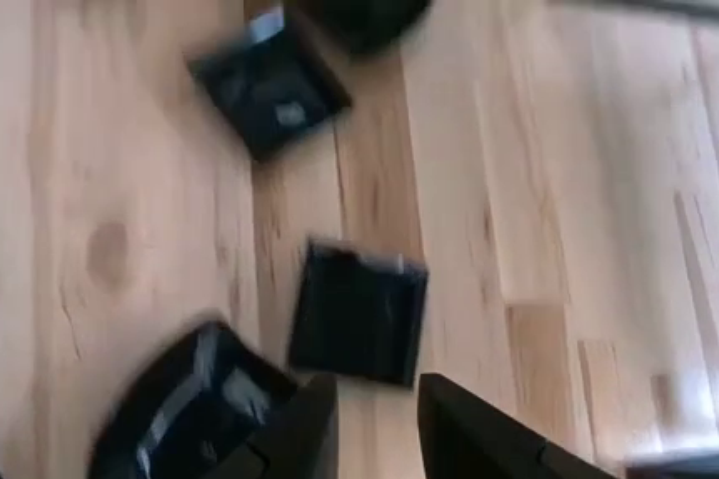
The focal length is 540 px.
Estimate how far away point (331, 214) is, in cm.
27.2
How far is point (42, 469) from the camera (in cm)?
21.6
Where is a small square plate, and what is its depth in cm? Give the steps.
Position in the image: (359, 316)
Edges: (298, 303), (421, 324)
Size in the image = sqrt((421 - 298)**2 + (324 - 303)**2) = 125 px
True size ~ 6.0 cm
Distance = focal length * true size / size in the image = 540 * 6.0 / 125 = 25.9 cm
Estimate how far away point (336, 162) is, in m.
0.28
